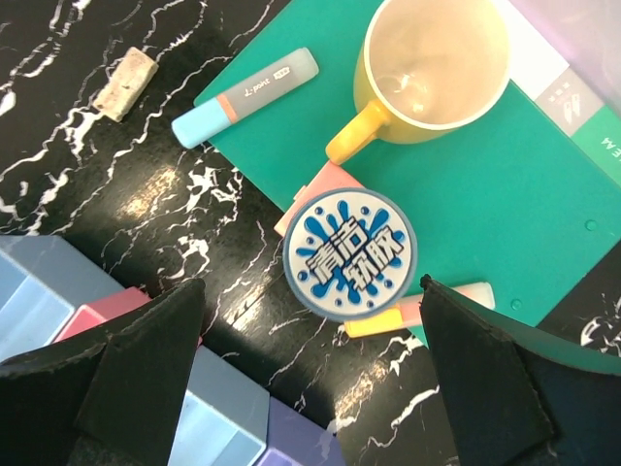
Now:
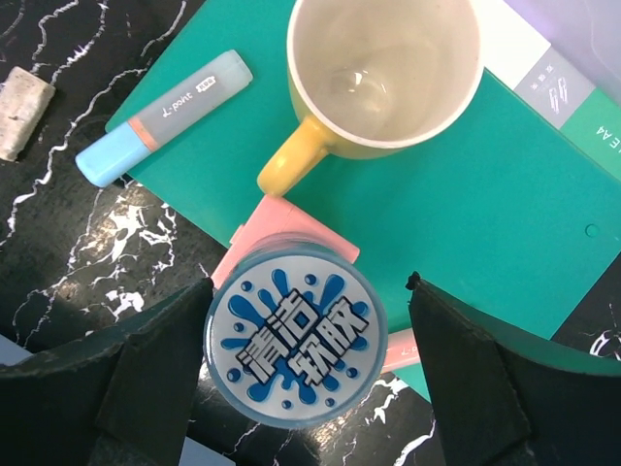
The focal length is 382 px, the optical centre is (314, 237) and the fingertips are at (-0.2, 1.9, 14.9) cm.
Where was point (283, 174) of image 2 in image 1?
[347, 144]
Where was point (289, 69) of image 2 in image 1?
[363, 60]
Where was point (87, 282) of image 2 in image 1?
[164, 227]
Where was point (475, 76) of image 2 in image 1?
[502, 82]
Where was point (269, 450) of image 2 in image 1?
[297, 387]
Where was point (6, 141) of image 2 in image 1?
[117, 105]
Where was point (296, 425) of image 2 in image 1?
[344, 319]
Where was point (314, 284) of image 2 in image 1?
[367, 214]
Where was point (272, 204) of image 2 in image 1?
[332, 169]
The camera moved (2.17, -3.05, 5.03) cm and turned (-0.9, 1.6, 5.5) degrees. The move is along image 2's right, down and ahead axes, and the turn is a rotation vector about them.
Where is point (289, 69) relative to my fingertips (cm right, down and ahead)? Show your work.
Match in image 1: (363, 60)
Lens distortion: small
Without the rotation = (363, 60) rotated by (0.9, -1.6, -5.5) degrees = (335, 50)
Disparity in x = 335 - 289 = 46 px
Pixels from centre = 335 - 314 = 21 px
Depth = (focal length · move right - pixels from centre · move ahead) / disparity = (382 · 2.17 - 21 · 5.03) / 46 = (828.94 - 105.63) / 46 = 723.31 / 46 = 15.7 cm
Right of the camera = (x - centre x) · depth / focal length = (289 - 314) · 15.7 / 382 = -1.0 cm
Down from the camera = (y - centre y) · depth / focal length = (69 - 237) · 15.7 / 382 = -6.9 cm
Offset = (right, down, depth) - fingertips = (-1.0, -6.9, 15.7) - (-0.2, 1.9, 14.9) = (-0.8, -8.8, 0.8) cm
Between the fingers? no
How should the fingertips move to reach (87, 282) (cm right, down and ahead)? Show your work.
Match in image 1: (164, 227)
Lens distortion: small
Without the rotation = (164, 227) rotated by (0.9, -1.6, -5.5) degrees = (151, 236)
Disparity in x = 151 - 87 = 64 px
Pixels from centre = 151 - 314 = -163 px
Depth = (focal length · move right - pixels from centre · move ahead) / disparity = (382 · 2.17 - (-163) · 5.03) / 64 = (828.94 - (-819.89)) / 64 = 1648.83 / 64 = 25.8 cm
Right of the camera ≈ -15.5 cm
Down from the camera ≈ 3.1 cm
Offset = (right, down, depth) - fingertips = (-15.5, 3.1, 25.8) - (-0.2, 1.9, 14.9) = (-15.3, 1.2, 10.9) cm
Between the fingers? no
